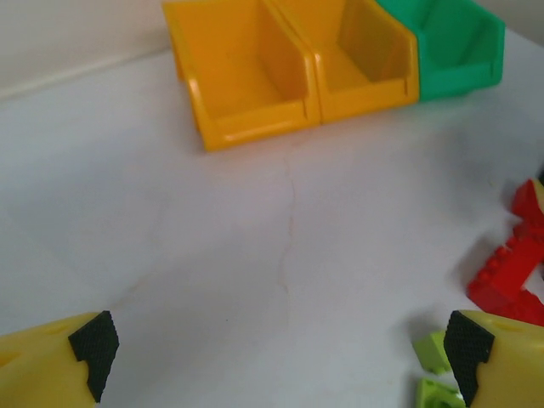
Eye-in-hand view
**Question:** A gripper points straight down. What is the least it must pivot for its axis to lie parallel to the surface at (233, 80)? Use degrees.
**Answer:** 88

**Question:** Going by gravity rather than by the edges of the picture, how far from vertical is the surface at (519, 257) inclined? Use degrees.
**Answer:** 88

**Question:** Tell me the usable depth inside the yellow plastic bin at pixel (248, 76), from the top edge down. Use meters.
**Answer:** 0.07

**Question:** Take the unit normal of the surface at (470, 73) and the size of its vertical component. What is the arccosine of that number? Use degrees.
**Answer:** 46

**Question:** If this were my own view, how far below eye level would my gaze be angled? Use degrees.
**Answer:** 55

